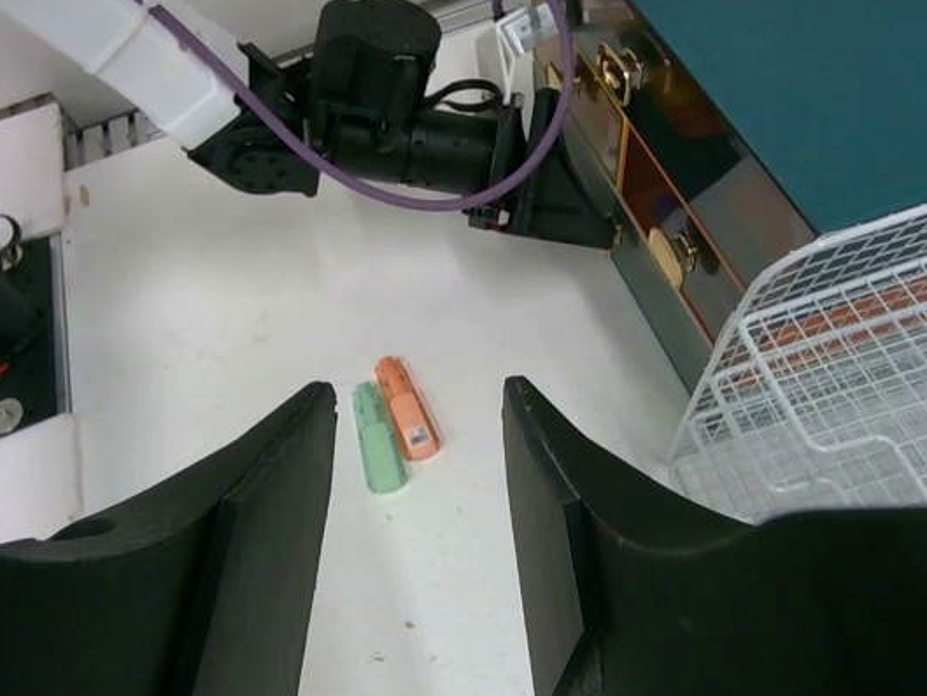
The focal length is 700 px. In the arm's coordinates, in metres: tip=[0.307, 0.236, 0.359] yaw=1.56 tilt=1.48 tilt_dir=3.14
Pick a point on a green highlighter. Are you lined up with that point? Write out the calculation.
Green highlighter: at (379, 437)
Where the gripper would land if it went straight down: (488, 643)
Error right in the image ≈ -0.071 m
Error up in the image ≈ 0.134 m
Image right, in the arm's axes = (cos(yaw), sin(yaw)) = (cos(1.56), sin(1.56)) = (0.011, 1.000)
Image up, in the arm's axes = (-sin(yaw), cos(yaw)) = (-1.000, 0.011)
Move = error right * image right + error up * image up = -0.071 * (0.011, 1.000) + 0.134 * (-1.000, 0.011) = (-0.135, -0.070) m
Target = tip + move = (0.307, 0.236) + (-0.135, -0.070) = (0.172, 0.166) m
Distance to move = sqrt((-0.135)^2 + (-0.070)^2) = 0.152 m
Lined up (within 0.02 m)? 0.152 >= 0.02, so no
